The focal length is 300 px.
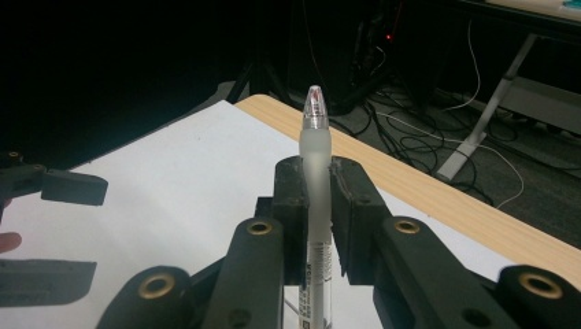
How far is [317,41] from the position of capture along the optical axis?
1437 mm

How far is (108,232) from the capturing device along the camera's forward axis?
0.335m

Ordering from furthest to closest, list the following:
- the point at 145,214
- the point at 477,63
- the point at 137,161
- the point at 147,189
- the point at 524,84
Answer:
the point at 477,63 → the point at 524,84 → the point at 137,161 → the point at 147,189 → the point at 145,214

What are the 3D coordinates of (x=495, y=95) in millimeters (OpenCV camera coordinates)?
(920, -312, 1317)

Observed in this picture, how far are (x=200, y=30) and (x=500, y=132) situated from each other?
5.381 ft

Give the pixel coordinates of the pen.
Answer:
(315, 199)

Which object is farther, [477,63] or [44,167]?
[477,63]

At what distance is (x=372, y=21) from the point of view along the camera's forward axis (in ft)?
5.114

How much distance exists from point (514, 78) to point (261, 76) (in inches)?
44.26

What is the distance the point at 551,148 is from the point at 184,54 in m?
1.825

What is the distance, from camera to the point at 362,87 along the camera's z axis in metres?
1.702

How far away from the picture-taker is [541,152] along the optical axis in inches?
59.58

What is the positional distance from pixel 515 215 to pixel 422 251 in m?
1.466

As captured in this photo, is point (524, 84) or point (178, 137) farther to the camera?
point (524, 84)

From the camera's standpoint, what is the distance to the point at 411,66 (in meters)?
1.659

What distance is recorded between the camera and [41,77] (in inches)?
22.52

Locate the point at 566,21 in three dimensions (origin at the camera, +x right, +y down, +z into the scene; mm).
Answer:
(755, -391, 808)

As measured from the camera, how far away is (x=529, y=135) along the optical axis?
1623mm
